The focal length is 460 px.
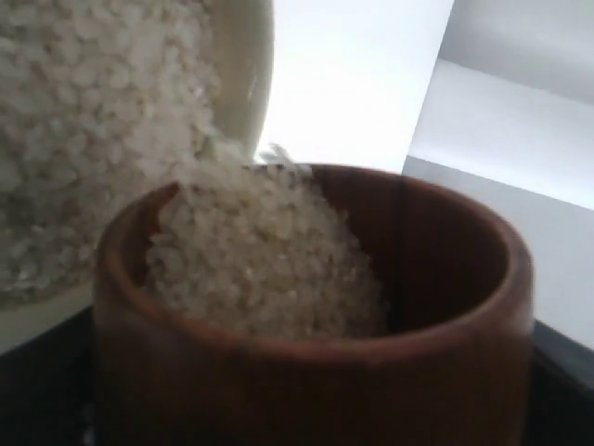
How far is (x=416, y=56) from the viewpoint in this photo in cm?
35.9

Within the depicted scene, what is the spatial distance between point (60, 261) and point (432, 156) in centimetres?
35.4

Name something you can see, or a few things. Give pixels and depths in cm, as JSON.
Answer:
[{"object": "cup", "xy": [307, 381], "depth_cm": 5.6}, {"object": "white bowl", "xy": [245, 84], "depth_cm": 13.6}]

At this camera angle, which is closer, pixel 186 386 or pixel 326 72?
pixel 186 386

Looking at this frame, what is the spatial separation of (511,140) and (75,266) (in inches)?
13.83

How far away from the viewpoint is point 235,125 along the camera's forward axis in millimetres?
140

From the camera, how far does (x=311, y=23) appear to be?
237mm

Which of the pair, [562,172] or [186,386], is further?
[562,172]

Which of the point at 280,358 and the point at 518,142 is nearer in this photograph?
the point at 280,358

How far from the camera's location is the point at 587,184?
0.35 m

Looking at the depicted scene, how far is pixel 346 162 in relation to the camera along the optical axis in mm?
320

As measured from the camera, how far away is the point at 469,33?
15.64 inches

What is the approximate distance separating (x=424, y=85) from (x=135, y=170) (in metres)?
0.33

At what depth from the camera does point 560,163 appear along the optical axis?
0.35 metres

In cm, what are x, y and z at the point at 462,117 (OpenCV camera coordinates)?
(14.2, -7.4, 39.2)

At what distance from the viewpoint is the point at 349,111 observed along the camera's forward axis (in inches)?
11.75

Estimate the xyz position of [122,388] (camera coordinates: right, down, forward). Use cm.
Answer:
(-2.6, 2.7, 6.8)
